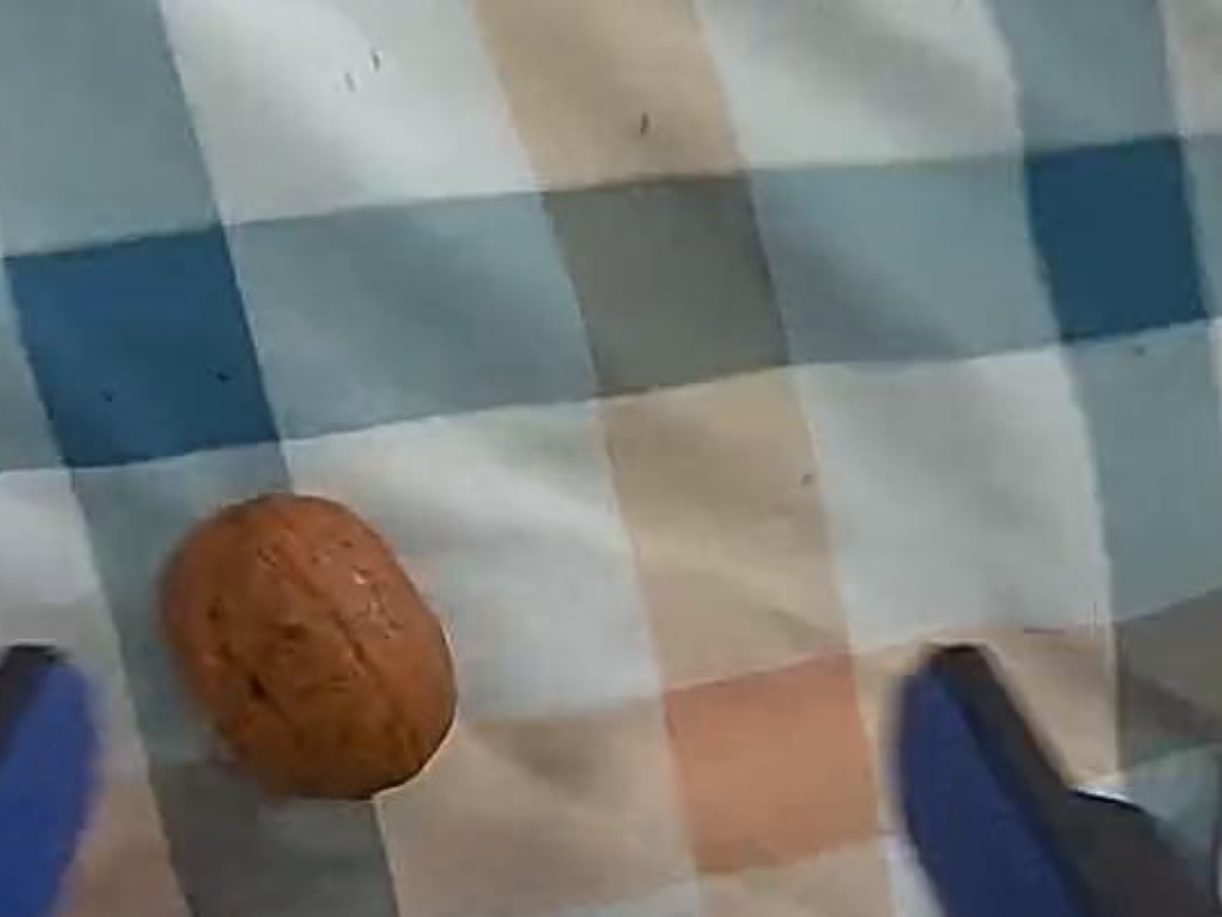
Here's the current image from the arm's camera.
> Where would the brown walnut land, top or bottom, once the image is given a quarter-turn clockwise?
top
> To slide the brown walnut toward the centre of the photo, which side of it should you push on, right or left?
left
